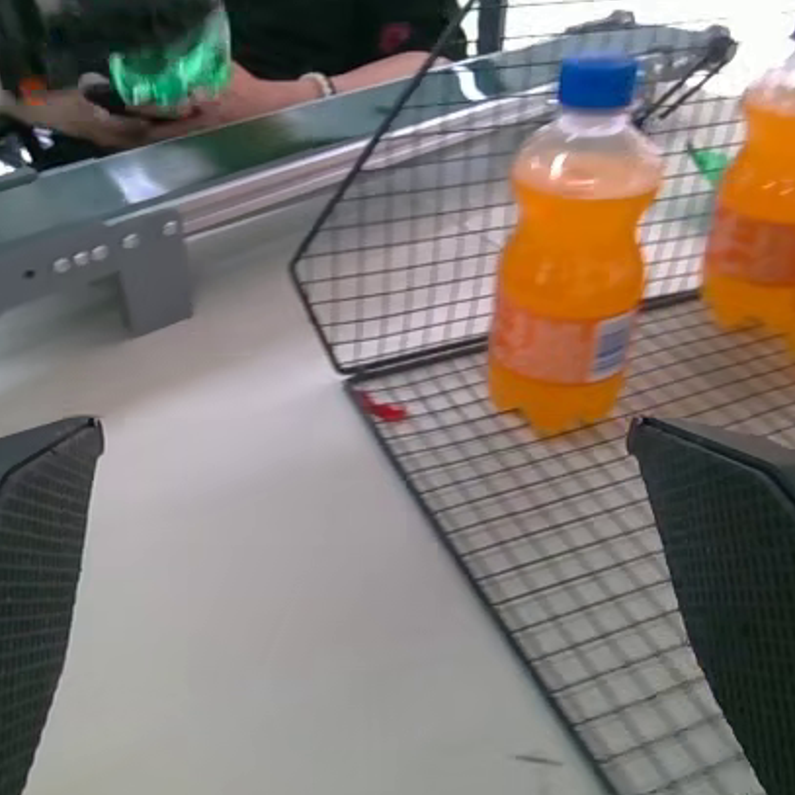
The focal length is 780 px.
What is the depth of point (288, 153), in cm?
47.2
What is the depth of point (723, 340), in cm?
40.5
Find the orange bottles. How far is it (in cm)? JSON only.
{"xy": [579, 241], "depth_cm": 29.8}
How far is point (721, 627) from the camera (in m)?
0.081
